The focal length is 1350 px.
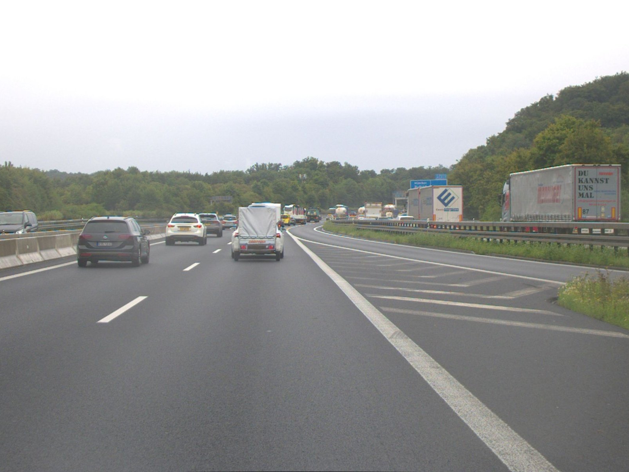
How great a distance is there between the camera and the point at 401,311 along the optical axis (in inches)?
822

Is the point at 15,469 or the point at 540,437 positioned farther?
the point at 540,437

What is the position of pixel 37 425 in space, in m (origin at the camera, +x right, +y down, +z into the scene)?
(-2.00, 1.36, 9.72)

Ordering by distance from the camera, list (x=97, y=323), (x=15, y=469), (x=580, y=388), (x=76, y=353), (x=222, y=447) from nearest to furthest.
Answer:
(x=15, y=469) < (x=222, y=447) < (x=580, y=388) < (x=76, y=353) < (x=97, y=323)

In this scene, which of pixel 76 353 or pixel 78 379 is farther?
pixel 76 353

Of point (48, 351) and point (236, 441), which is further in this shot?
point (48, 351)

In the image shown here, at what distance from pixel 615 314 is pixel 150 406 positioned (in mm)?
11450

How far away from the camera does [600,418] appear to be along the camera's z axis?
10.3 m

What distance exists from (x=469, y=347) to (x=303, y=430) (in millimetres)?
6106

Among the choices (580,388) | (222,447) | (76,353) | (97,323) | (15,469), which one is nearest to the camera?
(15,469)

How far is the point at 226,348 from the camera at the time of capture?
49.5ft

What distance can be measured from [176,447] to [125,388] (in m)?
3.06

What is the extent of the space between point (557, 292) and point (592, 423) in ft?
54.5

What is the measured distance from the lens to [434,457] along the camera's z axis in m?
8.52

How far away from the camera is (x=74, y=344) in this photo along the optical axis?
51.0 feet

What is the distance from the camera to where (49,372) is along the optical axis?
12.9 m

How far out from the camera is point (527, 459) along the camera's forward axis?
8.48 meters

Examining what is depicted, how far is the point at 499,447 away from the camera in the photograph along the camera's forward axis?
8.86 m

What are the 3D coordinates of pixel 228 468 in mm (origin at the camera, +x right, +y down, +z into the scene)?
(-520, 1387, 8095)

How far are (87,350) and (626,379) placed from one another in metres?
5.84

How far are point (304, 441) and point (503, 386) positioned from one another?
3.40 metres

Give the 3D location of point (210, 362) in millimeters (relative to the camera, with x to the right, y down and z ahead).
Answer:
(-1047, 1267, 13538)

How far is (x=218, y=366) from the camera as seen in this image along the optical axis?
13.4m
